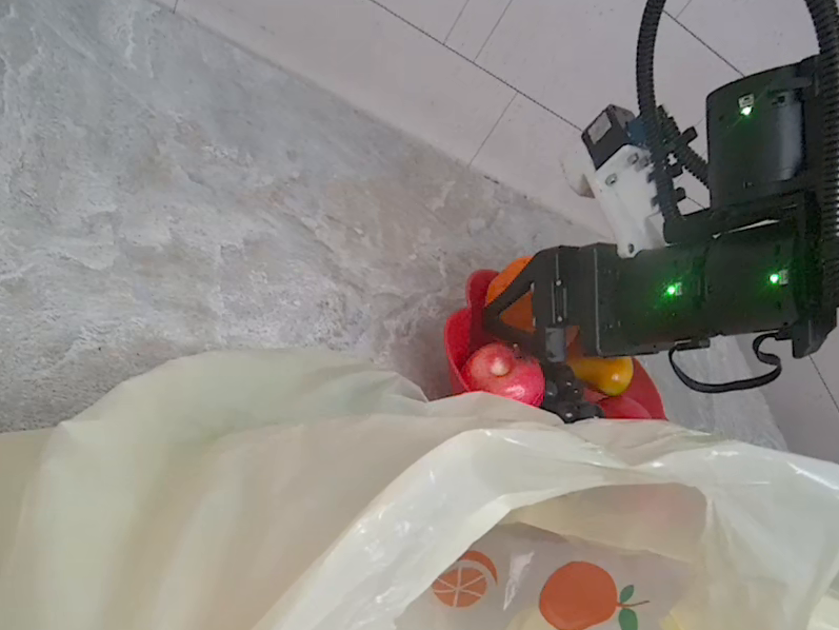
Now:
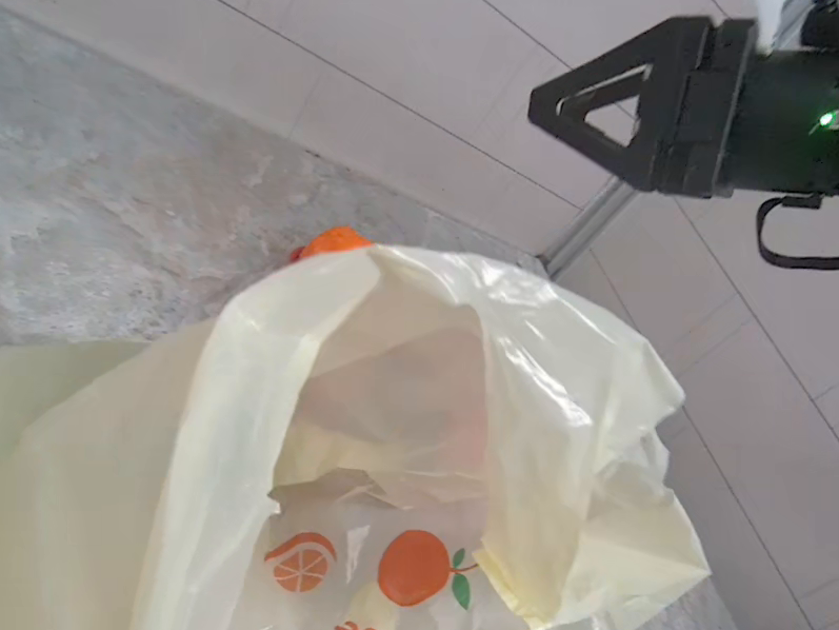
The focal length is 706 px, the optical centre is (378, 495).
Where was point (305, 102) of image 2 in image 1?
[489, 129]
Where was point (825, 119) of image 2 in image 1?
moved
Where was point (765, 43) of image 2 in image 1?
moved
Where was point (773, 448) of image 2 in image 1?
out of view
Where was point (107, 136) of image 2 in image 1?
[308, 156]
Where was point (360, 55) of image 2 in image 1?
[549, 83]
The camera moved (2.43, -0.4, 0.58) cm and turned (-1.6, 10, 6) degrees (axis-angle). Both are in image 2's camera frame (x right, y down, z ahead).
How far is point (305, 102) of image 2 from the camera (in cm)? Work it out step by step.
In image 1: (489, 129)
Lens distortion: small, but non-square pixels can throw off triangulation
Depth ~ 73.6 cm
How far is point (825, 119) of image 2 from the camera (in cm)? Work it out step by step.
In image 1: it moved, so can't triangulate
Depth ~ 29.5 cm
